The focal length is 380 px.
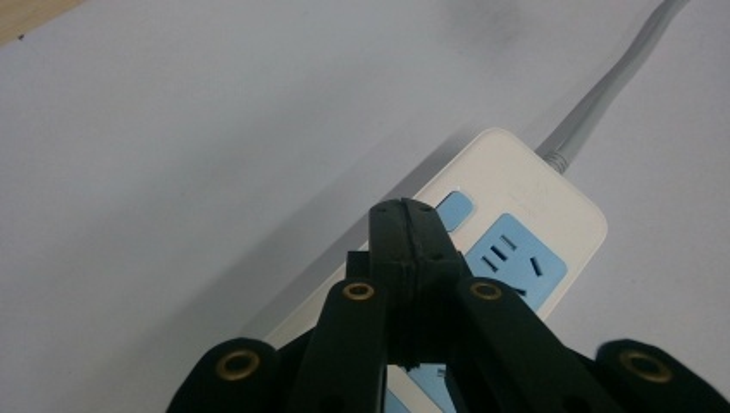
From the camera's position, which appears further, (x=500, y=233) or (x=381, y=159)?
(x=381, y=159)

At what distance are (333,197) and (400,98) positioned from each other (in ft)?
0.227

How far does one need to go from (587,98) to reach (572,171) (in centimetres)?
5.1

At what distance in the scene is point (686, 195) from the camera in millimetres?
203

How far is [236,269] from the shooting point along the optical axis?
168 millimetres

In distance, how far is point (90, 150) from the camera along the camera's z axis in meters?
0.180

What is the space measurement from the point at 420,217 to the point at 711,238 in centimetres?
19.5

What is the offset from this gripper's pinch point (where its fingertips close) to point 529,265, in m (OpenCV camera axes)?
(0.057, 0.016, 0.037)

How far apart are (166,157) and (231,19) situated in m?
0.091

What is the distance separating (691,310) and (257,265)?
0.687 ft

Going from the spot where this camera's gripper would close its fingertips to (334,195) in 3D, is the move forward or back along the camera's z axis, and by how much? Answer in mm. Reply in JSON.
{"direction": "forward", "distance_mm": 71}

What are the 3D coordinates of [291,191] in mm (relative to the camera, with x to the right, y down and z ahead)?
(-36, -7, 183)

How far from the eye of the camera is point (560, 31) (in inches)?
9.24

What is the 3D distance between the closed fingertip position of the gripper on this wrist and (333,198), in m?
0.075

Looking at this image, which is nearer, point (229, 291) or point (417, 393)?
point (417, 393)

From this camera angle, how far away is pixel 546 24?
236 mm

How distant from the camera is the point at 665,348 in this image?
173 mm

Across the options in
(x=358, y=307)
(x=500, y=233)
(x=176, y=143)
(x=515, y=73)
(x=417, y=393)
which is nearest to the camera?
(x=358, y=307)

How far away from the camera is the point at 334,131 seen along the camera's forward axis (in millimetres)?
196

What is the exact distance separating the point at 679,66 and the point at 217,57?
0.922 ft

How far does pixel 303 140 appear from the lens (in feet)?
0.631

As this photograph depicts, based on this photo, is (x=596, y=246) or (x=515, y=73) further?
(x=515, y=73)

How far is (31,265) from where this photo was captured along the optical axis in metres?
0.160

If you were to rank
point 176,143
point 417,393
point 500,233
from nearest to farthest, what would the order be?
point 417,393 → point 500,233 → point 176,143

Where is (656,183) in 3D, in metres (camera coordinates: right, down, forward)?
(0.160, -0.013, 0.204)

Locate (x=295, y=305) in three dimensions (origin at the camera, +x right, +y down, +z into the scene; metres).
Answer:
(-0.031, 0.044, 0.165)

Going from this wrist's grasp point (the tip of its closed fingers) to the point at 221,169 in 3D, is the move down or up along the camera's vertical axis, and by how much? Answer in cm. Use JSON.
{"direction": "up", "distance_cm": 2.6}
